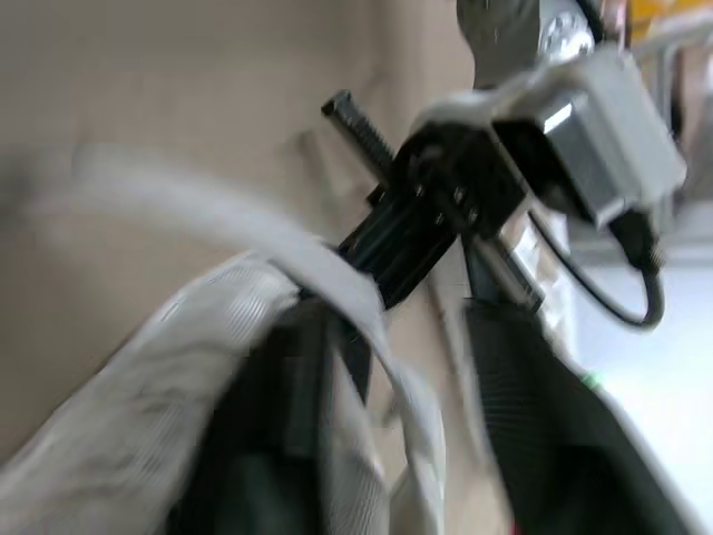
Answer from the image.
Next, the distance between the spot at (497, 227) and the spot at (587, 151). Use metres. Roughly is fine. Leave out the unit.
0.06
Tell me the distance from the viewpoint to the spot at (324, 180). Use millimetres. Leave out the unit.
206
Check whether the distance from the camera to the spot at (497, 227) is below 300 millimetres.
Yep.
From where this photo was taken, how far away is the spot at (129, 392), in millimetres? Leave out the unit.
106
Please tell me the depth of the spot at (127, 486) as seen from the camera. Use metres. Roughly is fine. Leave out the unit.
0.09
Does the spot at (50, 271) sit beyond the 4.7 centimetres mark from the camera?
Yep.
